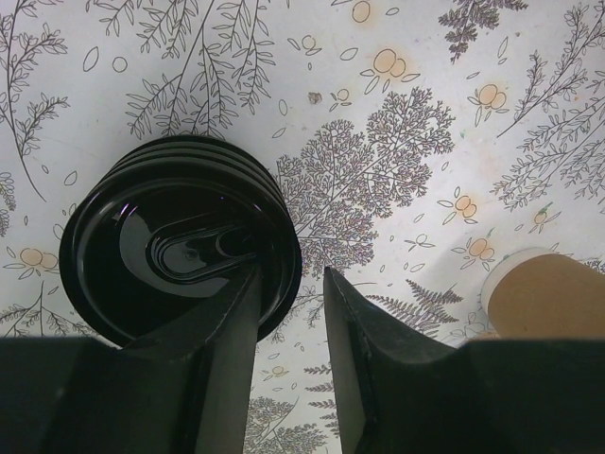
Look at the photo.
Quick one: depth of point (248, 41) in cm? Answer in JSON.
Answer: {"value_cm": 16.1}
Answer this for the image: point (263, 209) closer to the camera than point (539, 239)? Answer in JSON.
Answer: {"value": true}
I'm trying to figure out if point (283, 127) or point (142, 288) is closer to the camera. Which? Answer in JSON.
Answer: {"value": "point (142, 288)"}
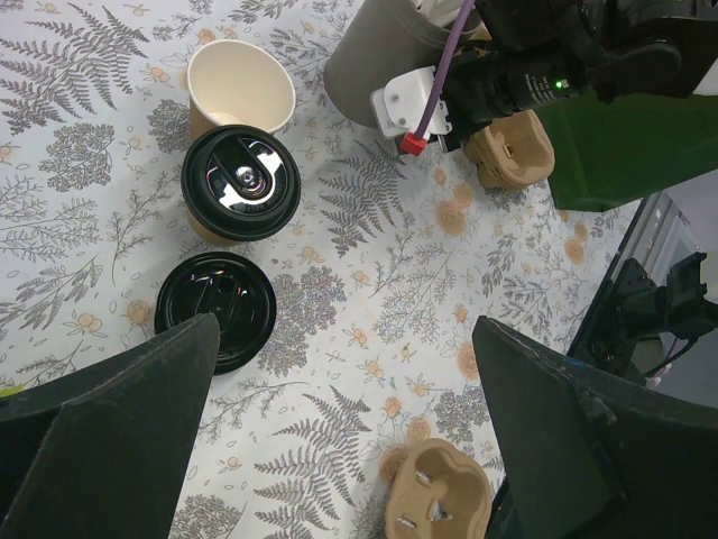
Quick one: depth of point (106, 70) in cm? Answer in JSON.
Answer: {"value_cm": 40.2}
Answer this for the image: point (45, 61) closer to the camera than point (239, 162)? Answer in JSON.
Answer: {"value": false}
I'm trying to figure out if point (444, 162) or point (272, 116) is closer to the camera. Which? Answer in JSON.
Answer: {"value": "point (272, 116)"}
